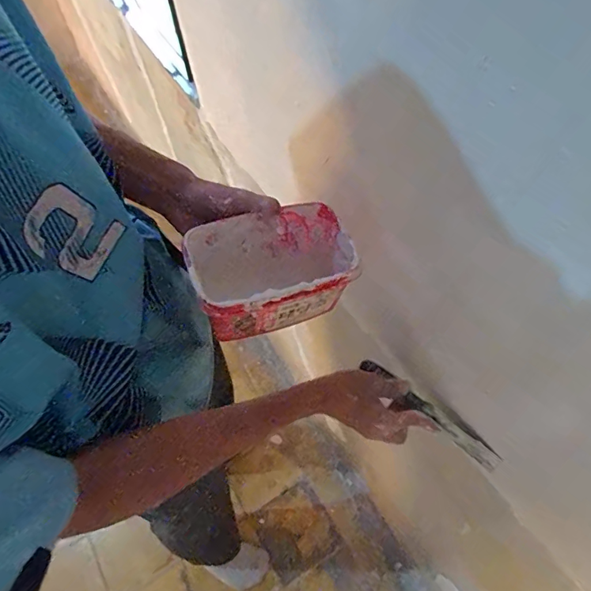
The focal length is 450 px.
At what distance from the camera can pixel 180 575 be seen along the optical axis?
4.227 feet

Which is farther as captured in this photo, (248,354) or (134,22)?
(248,354)

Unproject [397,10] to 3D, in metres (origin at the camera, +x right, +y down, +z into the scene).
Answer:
(0.069, -0.194, 0.305)

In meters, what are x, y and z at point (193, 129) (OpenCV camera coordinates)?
(-0.241, -0.391, 1.053)

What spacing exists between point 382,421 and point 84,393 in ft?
1.027

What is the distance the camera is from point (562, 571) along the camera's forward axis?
495 millimetres

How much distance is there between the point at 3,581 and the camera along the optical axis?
0.284 meters

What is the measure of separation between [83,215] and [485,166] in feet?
0.961

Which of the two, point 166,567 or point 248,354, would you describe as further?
point 248,354

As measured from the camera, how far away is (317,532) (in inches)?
51.40

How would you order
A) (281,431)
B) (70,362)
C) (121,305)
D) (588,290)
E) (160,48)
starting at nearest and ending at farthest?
(588,290) → (70,362) → (121,305) → (160,48) → (281,431)

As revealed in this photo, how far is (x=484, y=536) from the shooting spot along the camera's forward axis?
27.54 inches

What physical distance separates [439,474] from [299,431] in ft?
2.387

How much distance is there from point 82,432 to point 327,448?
3.561 feet

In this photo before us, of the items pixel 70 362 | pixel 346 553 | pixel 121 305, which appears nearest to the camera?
pixel 70 362

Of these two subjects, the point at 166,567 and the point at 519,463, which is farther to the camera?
the point at 166,567

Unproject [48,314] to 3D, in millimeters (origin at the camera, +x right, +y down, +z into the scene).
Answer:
(-185, 14, 335)

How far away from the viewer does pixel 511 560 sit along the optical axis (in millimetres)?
643

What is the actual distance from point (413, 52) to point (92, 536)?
1.501 m

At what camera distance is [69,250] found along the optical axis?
33.8 centimetres

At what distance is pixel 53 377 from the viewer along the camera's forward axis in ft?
1.165

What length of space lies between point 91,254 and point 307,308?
20.1cm

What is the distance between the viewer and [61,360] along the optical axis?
36.1 cm
